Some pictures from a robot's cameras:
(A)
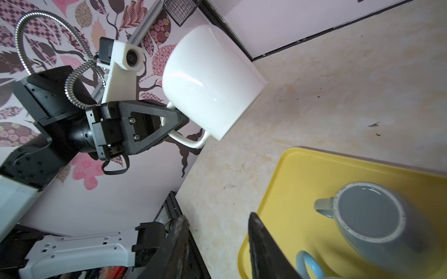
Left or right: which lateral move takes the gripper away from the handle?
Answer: Left
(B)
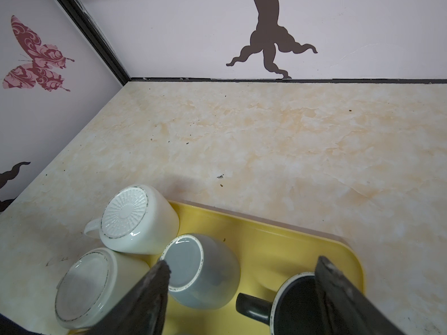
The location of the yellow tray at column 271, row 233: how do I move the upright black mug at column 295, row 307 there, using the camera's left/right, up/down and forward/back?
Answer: Left by 1mm; up by 14mm; forward by 130mm
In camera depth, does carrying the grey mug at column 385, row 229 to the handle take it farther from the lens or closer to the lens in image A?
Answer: Farther
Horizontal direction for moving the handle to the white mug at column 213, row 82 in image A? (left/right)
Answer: Left
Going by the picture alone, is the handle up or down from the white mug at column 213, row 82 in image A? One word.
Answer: Down
